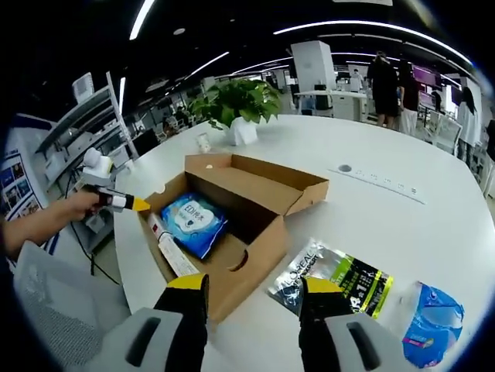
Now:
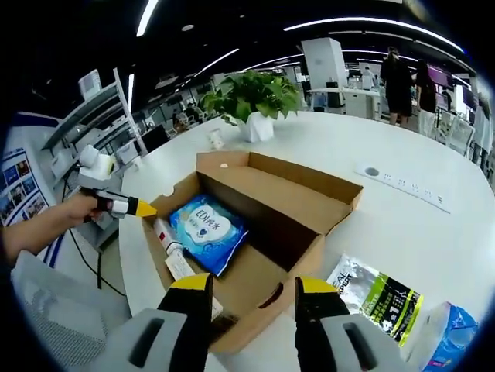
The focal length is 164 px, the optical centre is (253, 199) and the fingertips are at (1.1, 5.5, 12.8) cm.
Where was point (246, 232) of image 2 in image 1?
[226, 221]
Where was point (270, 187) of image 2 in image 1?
[248, 184]
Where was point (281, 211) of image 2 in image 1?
[252, 200]
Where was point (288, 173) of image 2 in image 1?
[264, 172]
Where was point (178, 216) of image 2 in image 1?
[169, 211]
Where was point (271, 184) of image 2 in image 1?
[249, 181]
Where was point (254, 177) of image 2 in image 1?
[234, 175]
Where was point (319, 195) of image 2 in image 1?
[289, 189]
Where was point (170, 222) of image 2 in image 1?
[162, 216]
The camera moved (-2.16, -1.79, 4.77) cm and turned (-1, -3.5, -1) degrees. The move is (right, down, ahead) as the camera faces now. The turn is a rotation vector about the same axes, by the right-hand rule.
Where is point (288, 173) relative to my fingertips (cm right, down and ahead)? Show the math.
Match in image 1: (264, 172)
Lens distortion: small
Corrected for the turn = (264, 172) rotated by (1, 3.5, 1) degrees = (275, 169)
Shift in x = 275 - 288 = -13 px
Pixels from centre = 275 - 253 = 22 px
Depth = (focal length * move right - pixels from centre * move ahead) / shift = (164 * (-2.16) - 22 * 4.77) / (-13) = (-354.24 - 104.94) / (-13) = -459.18 / (-13) = 35.3 cm
Right of the camera = (x - centre x) * depth / focal length = (288 - 253) * 35.3 / 164 = 7.5 cm
Down from the camera = (y - centre y) * depth / focal length = (173 - 199) * 35.3 / 164 = -5.6 cm
From the fingertips = (right, down, depth) - fingertips = (7.5, -5.6, 35.3) - (1.1, 5.5, 12.8) = (6.4, -11.1, 22.5) cm
Between the fingers? no
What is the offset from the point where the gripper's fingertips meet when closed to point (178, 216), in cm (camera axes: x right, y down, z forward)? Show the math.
Match in image 1: (169, 211)
Lens distortion: small
Corrected for the turn = (169, 211) rotated by (1, 3.5, 1) degrees = (181, 206)
Shift in y = 206 - 216 = -10 px
Pixels from centre = 206 - 199 = 7 px
Depth = (focal length * move down - pixels from centre * move ahead) / shift = (164 * (-1.79) - 7 * 4.77) / (-10) = (-293.56 - 33.39) / (-10) = -326.95 / (-10) = 32.7 cm
Right of the camera ≈ -16.3 cm
Down from the camera ≈ 3.6 cm
From the fingertips = (right, down, depth) - fingertips = (-16.3, 3.6, 32.7) - (1.1, 5.5, 12.8) = (-17.4, -1.9, 19.9) cm
Between the fingers? no
